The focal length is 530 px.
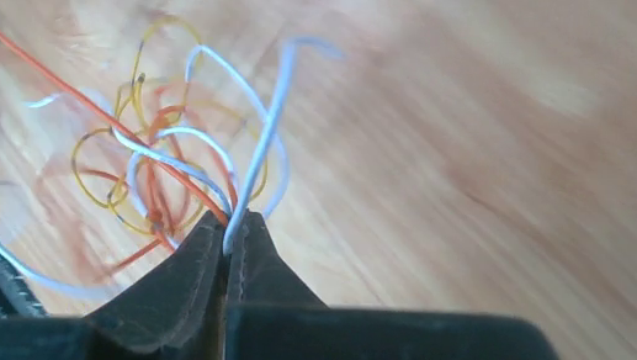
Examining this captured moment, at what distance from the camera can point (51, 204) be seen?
1.001 ft

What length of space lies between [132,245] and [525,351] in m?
0.28

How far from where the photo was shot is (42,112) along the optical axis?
29.4 centimetres

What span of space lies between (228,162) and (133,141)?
0.187 ft

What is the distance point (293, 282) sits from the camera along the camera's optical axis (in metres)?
0.09

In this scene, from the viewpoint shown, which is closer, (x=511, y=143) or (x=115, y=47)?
(x=511, y=143)

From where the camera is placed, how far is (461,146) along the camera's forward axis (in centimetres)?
20.6

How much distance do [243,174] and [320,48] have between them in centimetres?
6.9

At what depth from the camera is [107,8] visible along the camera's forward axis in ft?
0.85

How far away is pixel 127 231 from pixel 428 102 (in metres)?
0.17

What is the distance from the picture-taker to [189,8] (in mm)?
241

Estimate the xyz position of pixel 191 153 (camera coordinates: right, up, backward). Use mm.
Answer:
(-63, 13, -256)

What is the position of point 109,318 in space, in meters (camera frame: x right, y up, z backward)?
(-0.030, -0.020, -0.072)

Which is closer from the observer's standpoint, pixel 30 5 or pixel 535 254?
pixel 535 254

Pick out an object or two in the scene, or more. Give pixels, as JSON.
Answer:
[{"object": "white cable", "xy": [256, 162]}]

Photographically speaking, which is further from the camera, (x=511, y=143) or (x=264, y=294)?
(x=511, y=143)

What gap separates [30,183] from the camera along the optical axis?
0.31 meters

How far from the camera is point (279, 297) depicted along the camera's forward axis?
0.09m
